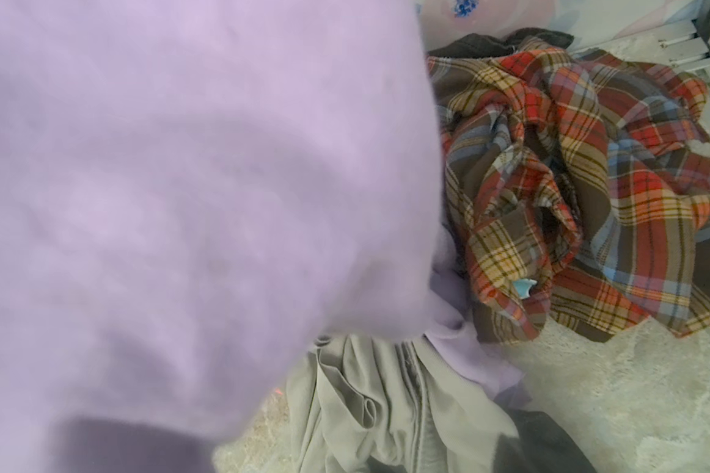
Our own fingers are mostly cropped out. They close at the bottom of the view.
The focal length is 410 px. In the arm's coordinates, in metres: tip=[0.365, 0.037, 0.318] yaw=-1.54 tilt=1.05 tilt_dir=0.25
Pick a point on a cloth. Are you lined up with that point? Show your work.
Cloth: at (588, 206)
Spot straight below the gripper: (325, 459)
Error right in the image ~ 0.124 m
Error up in the image ~ 0.151 m
Image right, in the arm's axes = (cos(yaw), sin(yaw)) = (cos(-1.54), sin(-1.54)) = (0.031, -1.000)
Image up, in the arm's axes = (-sin(yaw), cos(yaw)) = (1.000, 0.031)
Move = error right * image right + error up * image up = 0.124 * (0.031, -1.000) + 0.151 * (1.000, 0.031) = (0.155, -0.119) m
Goal = tip + move = (0.365, 0.037) + (0.155, -0.119) = (0.520, -0.082) m
Length of the move = sqrt(0.155**2 + (-0.119)**2) = 0.195 m
Lined up (within 0.02 m)? 0.195 >= 0.02, so no
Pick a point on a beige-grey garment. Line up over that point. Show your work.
Beige-grey garment: at (380, 402)
Spot straight below the gripper: (325, 459)
Error right in the image ~ -0.038 m, after correcting for the viewing angle (in raw pixels, the point is right of the landing spot)
Error up in the image ~ 0.043 m
Image right, in the arm's axes = (cos(yaw), sin(yaw)) = (cos(-1.54), sin(-1.54)) = (0.031, -1.000)
Image up, in the arm's axes = (-sin(yaw), cos(yaw)) = (1.000, 0.031)
Move = error right * image right + error up * image up = -0.038 * (0.031, -1.000) + 0.043 * (1.000, 0.031) = (0.042, 0.039) m
Goal = tip + move = (0.365, 0.037) + (0.042, 0.039) = (0.407, 0.076) m
Length of the move = sqrt(0.042**2 + 0.039**2) = 0.057 m
Lined up already (within 0.02 m)? 0.057 >= 0.02, so no
